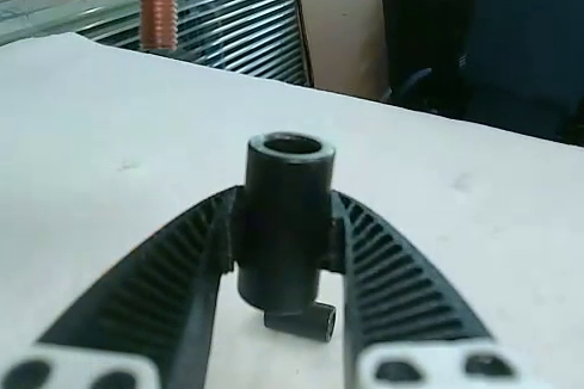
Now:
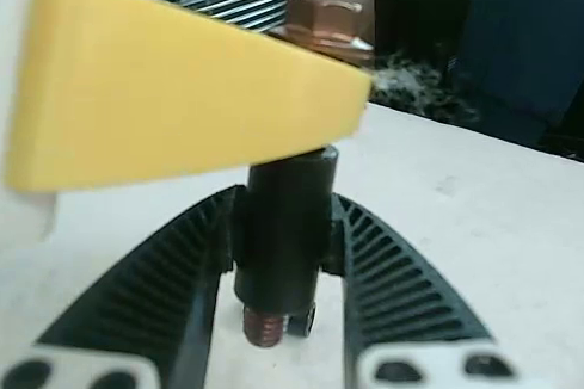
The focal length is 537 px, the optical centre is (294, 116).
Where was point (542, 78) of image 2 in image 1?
[554, 68]
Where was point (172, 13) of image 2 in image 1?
moved
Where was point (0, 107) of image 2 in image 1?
moved
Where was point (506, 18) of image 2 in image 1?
[513, 10]
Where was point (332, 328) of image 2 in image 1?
hidden
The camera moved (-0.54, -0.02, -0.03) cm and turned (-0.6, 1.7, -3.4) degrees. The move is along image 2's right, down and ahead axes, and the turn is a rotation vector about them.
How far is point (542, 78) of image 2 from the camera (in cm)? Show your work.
Same point in image 1: (554, 68)
Lens distortion: small
Corrected for the turn = (554, 68) rotated by (0.6, -1.7, 3.4) degrees = (537, 78)
Disparity in x = 537 − 542 = -5 px, too small to triangulate
Depth ≈ 51.7 cm
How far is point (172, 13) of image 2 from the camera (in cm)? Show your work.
Same point in image 1: it moved, so can't triangulate
Depth ≈ 7.0 cm
